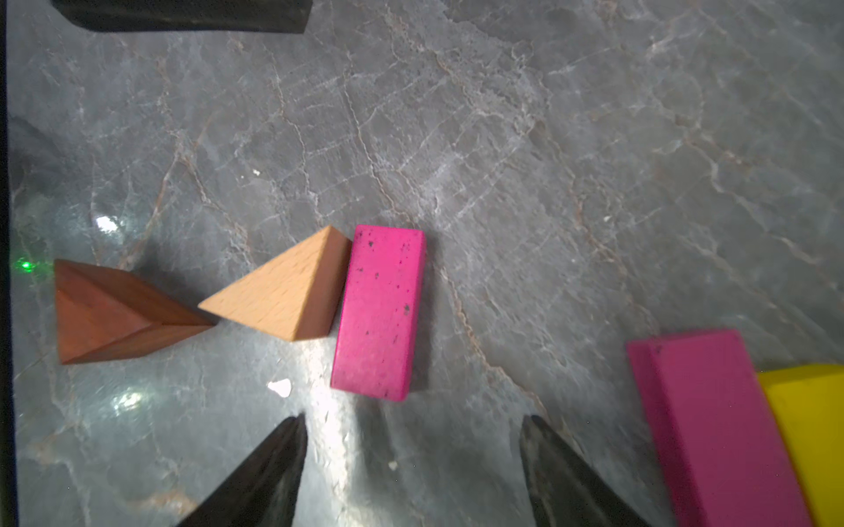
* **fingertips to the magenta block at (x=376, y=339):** 3 cm.
